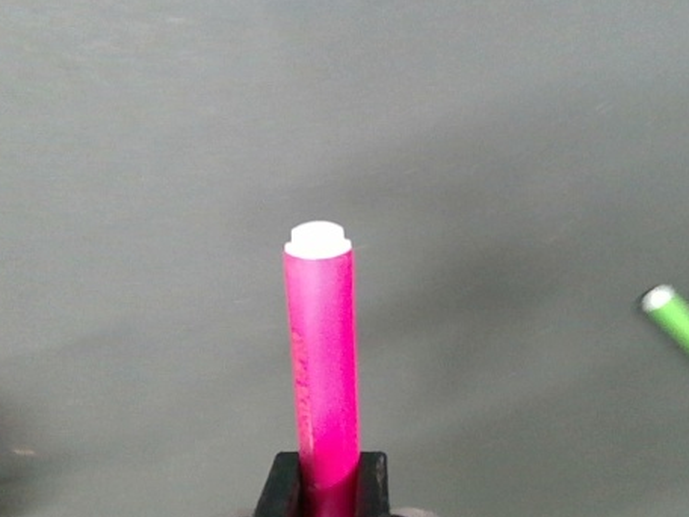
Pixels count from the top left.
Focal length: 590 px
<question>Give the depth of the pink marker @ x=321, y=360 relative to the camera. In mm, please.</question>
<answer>129 mm</answer>
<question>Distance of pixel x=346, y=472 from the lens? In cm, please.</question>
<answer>14.1 cm</answer>
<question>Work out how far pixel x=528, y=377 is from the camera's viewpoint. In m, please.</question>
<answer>0.373 m</answer>
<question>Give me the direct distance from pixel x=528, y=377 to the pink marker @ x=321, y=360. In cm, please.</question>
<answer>27.9 cm</answer>
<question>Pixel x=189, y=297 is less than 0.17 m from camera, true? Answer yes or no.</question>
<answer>No</answer>
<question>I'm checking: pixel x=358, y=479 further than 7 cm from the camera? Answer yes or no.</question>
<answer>Yes</answer>
